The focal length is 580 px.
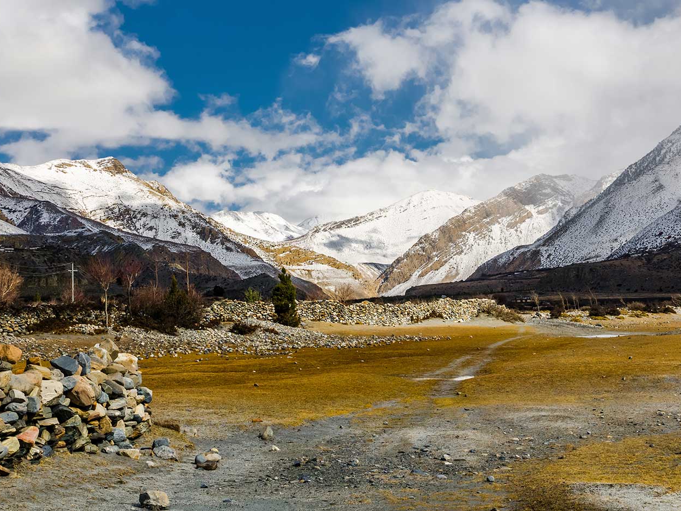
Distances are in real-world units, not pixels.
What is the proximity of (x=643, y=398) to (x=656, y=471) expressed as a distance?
22.8 ft

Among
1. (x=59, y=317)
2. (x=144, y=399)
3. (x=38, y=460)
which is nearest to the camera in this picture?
(x=38, y=460)

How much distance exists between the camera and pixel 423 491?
27.0 feet

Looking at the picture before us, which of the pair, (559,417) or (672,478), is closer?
(672,478)

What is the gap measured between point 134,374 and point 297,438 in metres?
3.73

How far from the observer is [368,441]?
39.7ft

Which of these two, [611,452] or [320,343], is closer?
[611,452]

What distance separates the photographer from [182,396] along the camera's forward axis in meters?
18.2

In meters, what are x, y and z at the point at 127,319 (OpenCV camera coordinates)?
(-14.83, 4.51, 42.86)

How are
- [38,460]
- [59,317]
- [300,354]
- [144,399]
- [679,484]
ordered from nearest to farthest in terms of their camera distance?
[679,484] < [38,460] < [144,399] < [300,354] < [59,317]

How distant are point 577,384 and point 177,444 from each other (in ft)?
39.3

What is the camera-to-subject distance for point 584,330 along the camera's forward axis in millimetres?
46022

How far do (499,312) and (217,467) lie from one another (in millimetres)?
58721

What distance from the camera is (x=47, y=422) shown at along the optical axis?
965 centimetres

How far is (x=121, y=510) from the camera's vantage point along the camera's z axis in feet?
24.9

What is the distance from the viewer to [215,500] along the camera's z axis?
835cm

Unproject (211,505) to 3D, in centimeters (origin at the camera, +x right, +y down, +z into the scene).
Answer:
(-172, 337, 810)

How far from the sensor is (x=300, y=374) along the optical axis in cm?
2463

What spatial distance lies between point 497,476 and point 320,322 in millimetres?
51162

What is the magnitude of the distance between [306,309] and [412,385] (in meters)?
43.5

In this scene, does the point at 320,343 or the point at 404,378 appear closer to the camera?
the point at 404,378

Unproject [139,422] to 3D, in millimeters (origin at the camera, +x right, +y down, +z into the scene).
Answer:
(-3841, 3232, 11773)

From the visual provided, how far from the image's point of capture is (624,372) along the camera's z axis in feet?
60.8
